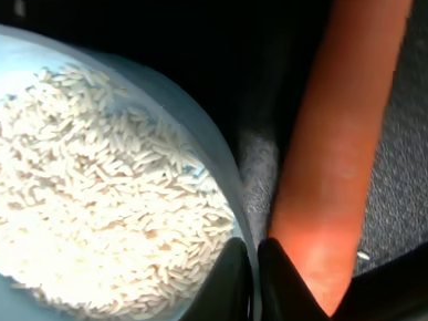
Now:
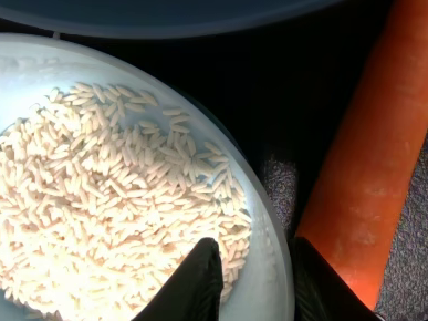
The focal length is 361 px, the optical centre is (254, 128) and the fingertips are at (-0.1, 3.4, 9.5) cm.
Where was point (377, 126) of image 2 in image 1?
[344, 63]
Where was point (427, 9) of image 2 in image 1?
out of view
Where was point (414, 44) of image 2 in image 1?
out of view
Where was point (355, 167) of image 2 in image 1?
[329, 108]
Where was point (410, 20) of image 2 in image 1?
out of view
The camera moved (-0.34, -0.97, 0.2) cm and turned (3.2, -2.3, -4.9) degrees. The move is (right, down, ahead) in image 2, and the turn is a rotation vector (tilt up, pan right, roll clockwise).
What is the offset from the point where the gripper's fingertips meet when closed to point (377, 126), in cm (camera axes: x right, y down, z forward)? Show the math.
In image 1: (344, 63)
Lens distortion: small
With the camera's turn undone = (344, 63) rotated by (-3.2, 2.3, 4.9) degrees = (363, 92)
Disparity in y = 92 - 126 = -34 px
Pixels from centre = 92 - 128 = -36 px
Depth = (focal length * move down - pixels from centre * move ahead) / disparity = (361 * (-0.97) - (-36) * 0.2) / (-34) = (-350.17 - (-7.2)) / (-34) = -342.97 / (-34) = 10.1 cm
Right of the camera = (x - centre x) * depth / focal length = (377 - 254) * 10.1 / 361 = 3.4 cm
Down from the camera = (y - centre y) * depth / focal length = (126 - 128) * 10.1 / 361 = -0.1 cm
Offset = (right, down, depth) - fingertips = (3.4, -0.1, 10.1) - (-0.1, 3.4, 9.5) = (3.5, -3.5, 0.6) cm
Would closing now pinch that exact spot? no
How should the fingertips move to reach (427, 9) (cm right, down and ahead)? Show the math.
In image 1: out of view, so can't triangulate
Estimated depth ≈ 9.4 cm
Right of the camera = (x - centre x) * depth / focal length = (427 - 254) * 9.4 / 361 = 4.5 cm
Down from the camera = (y - centre y) * depth / focal length = (9 - 128) * 9.4 / 361 = -3.1 cm
Offset = (right, down, depth) - fingertips = (4.5, -3.1, 9.4) - (-0.1, 3.4, 9.5) = (4.6, -6.5, -0.1) cm
Would closing now pinch that exact spot? no
